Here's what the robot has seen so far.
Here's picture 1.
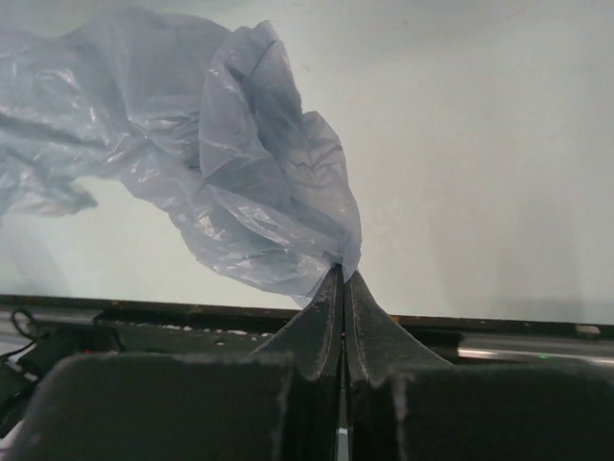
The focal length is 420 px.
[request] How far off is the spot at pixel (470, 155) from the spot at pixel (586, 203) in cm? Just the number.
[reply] 7.9
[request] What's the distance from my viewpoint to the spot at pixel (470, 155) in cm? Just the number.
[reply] 26.7
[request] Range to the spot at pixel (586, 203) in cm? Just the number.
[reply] 24.6
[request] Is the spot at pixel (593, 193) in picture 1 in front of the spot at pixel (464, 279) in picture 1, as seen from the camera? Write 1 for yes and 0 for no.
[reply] 1
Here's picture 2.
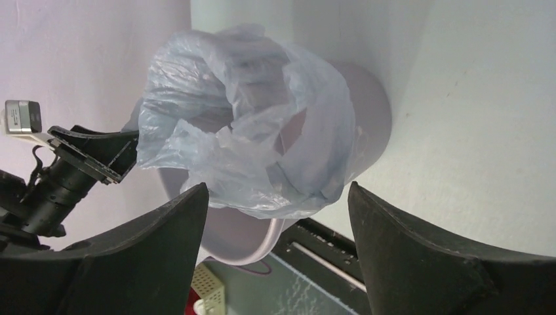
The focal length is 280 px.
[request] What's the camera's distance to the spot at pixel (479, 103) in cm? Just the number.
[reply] 33.9
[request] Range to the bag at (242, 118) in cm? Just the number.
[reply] 22.2
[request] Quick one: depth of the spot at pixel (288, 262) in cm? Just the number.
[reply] 66.6
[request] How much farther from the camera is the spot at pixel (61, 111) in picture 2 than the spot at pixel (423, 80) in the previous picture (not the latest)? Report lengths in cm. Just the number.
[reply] 36.1
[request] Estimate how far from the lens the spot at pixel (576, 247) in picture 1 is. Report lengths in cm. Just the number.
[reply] 26.0
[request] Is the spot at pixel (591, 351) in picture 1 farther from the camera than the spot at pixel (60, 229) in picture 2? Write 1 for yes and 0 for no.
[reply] 0
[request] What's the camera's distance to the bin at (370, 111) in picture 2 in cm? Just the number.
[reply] 41.2
